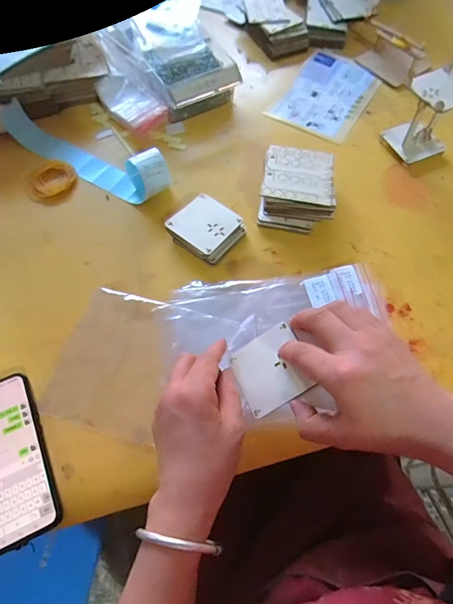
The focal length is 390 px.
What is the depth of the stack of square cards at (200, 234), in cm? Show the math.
Edges: (185, 206), (229, 251)
Actual size ≈ 8.3 cm
Size in the image = √((229 − 185)² + (251 − 206)²) = 63 px
Depth = focal length × actual size / size in the image = 390 × 8.3 / 63 = 51.4 cm
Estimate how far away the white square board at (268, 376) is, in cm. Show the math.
Edges: (234, 376), (297, 338)
Actual size ≈ 7.2 cm
Size in the image = √((297 − 234)² + (376 − 338)²) = 74 px
Depth = focal length × actual size / size in the image = 390 × 7.2 / 74 = 37.9 cm
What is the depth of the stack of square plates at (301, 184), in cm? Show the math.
Edges: (296, 148), (296, 232)
Actual size ≈ 11.6 cm
Size in the image = 232 − 148 = 84 px
Depth = focal length × actual size / size in the image = 390 × 11.6 / 84 = 53.9 cm
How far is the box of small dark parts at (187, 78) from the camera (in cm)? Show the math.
Edges: (162, 93), (233, 60)
Actual size ≈ 12.7 cm
Size in the image = √((233 − 162)² + (93 − 60)²) = 78 px
Depth = focal length × actual size / size in the image = 390 × 12.7 / 78 = 63.5 cm
